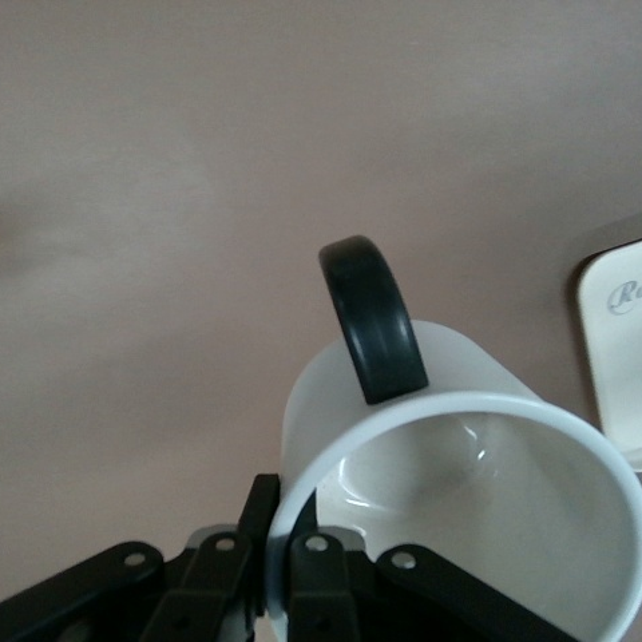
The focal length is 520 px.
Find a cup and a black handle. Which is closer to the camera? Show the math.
Cup: pixel (464, 467), depth ≈ 20.4 cm
Black handle: pixel (360, 281), depth ≈ 11.5 cm
Comparison: 11.5 < 20.4
Closer to the camera: black handle
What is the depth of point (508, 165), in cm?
42.4
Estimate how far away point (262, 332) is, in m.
0.458
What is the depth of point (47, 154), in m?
0.414
